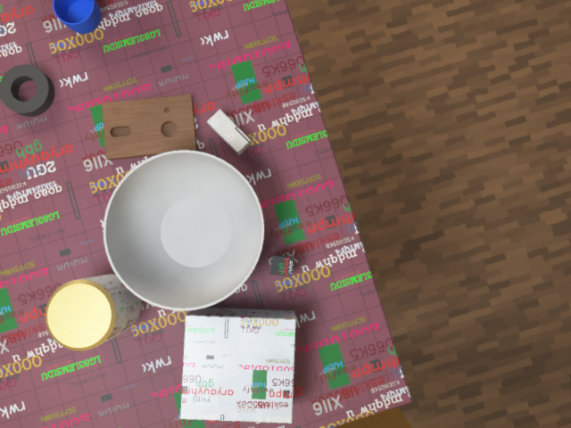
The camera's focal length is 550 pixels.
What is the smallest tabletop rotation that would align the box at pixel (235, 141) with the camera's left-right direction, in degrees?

45 degrees

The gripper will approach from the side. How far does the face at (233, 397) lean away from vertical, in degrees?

90 degrees

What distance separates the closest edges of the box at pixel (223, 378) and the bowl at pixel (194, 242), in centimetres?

0.6 cm

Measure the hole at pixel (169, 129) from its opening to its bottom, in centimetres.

0.8 cm

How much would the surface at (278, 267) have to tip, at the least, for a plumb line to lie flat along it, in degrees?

90 degrees

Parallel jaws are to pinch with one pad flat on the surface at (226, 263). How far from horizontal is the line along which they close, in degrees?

46 degrees

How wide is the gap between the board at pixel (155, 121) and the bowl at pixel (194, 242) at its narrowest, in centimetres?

3.6 cm

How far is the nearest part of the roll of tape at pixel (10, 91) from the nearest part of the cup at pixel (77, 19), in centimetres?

6.3 cm

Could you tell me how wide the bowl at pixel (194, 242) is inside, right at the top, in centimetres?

16.9 cm

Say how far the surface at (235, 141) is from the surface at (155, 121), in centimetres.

10.5 cm

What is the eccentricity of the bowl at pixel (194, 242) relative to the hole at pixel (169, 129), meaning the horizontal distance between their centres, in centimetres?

13.2 cm

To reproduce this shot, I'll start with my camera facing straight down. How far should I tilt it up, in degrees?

3 degrees

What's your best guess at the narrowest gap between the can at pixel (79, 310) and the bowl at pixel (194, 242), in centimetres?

1.3 cm

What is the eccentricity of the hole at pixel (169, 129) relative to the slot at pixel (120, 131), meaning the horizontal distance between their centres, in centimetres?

6.0 cm

